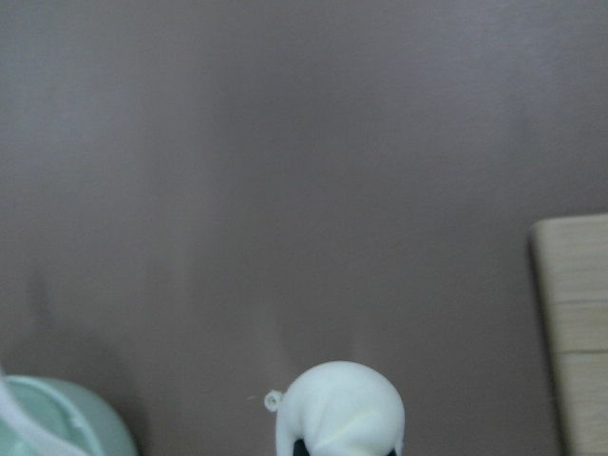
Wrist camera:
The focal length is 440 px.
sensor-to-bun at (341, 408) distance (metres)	0.151
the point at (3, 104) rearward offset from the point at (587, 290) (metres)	0.149
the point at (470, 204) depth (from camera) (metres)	0.243
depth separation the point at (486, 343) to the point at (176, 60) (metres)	0.083
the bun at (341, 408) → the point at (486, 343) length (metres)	0.114
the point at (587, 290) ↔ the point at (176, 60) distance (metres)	0.289
